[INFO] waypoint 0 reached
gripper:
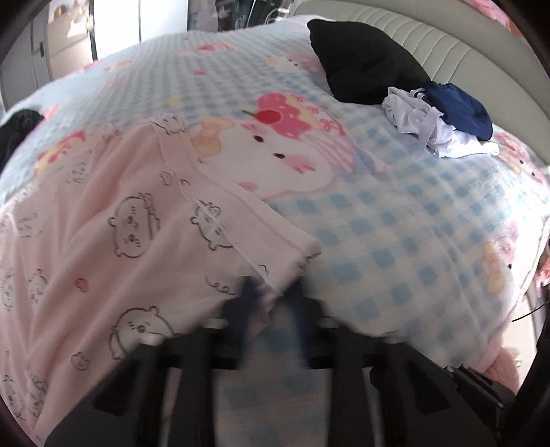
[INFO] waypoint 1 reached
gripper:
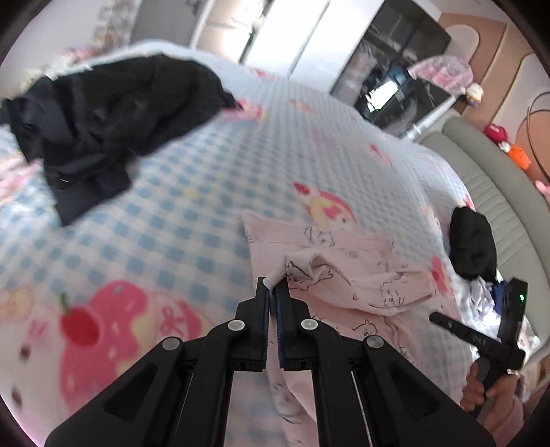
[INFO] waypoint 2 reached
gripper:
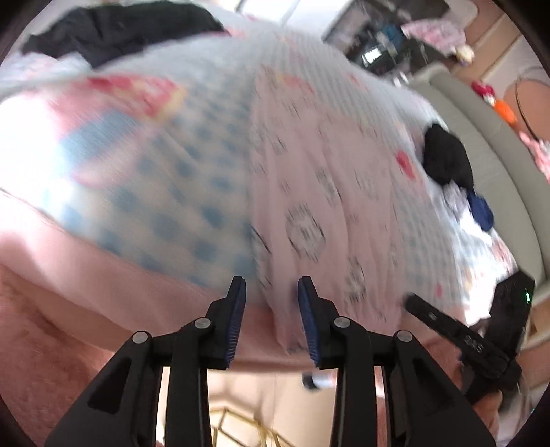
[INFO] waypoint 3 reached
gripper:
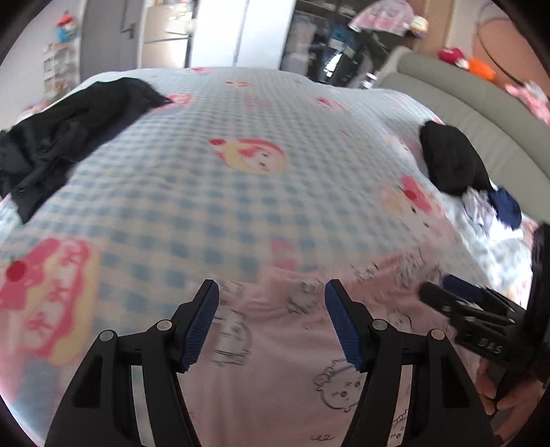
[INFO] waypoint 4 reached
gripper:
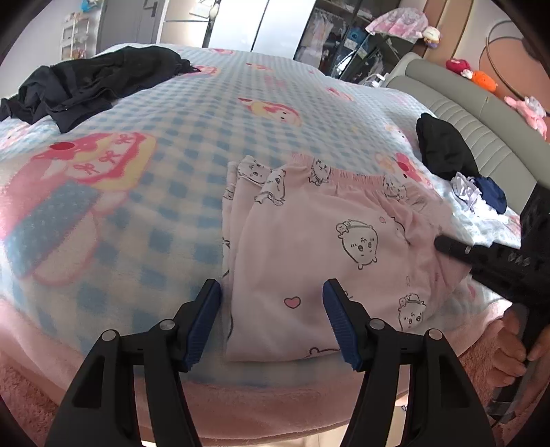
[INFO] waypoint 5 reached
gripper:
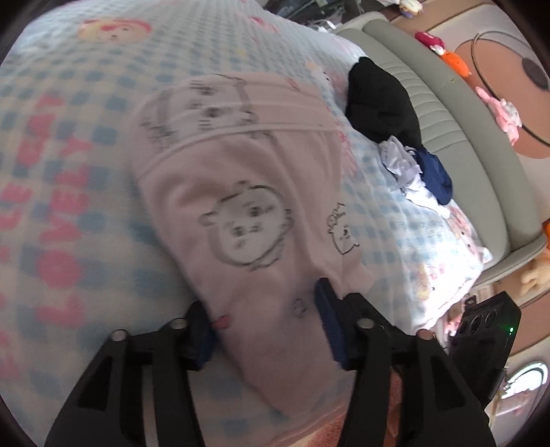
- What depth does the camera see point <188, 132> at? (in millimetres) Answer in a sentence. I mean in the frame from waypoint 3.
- I'd estimate 338 mm.
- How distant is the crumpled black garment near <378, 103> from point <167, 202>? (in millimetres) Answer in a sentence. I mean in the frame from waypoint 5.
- It's about 483 mm.
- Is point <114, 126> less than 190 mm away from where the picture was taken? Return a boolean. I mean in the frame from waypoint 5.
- True
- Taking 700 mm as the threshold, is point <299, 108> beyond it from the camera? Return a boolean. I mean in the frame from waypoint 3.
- False
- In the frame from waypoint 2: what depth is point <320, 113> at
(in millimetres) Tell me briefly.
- Maybe 310 mm.
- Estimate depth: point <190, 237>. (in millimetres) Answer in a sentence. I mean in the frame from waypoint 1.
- It's about 194 mm away.
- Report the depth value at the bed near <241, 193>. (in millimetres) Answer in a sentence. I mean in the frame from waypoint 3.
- The camera is 241 mm from the bed near <241, 193>.
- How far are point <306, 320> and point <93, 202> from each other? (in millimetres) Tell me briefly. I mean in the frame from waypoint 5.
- Best guess: 128 mm.
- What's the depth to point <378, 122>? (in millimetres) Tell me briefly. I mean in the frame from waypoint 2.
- Approximately 508 mm.
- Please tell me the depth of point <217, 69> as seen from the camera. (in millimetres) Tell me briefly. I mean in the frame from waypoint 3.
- Somewhere near 852 mm.
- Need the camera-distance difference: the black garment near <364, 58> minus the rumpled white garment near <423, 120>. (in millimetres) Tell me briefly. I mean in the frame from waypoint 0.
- Something like 72 mm.
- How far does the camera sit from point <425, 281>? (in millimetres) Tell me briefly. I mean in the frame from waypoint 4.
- About 161 mm from the camera.
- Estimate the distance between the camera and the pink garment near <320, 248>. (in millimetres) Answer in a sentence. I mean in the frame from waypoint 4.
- The camera is 144 mm from the pink garment near <320, 248>.
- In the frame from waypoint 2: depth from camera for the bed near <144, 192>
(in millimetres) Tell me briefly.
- Roughly 116 mm.
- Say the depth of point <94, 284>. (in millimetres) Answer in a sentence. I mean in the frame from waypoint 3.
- Point <94, 284> sits about 118 mm away.
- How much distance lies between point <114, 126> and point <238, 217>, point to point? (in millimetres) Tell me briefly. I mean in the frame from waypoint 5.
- About 98 mm apart.
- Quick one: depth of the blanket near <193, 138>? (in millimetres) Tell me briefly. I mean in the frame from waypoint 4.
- 204 mm.
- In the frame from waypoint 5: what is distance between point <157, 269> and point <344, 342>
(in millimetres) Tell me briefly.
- Approximately 87 mm.
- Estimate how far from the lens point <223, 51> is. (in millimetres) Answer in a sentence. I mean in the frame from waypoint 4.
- Its depth is about 812 mm.
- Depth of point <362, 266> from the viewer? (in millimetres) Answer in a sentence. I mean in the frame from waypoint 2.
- Point <362, 266> sits about 186 mm away.
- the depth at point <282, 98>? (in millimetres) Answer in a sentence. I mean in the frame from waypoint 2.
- I'd estimate 282 mm.
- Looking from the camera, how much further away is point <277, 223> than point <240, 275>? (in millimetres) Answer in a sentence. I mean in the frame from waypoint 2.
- My estimate is 25 mm.
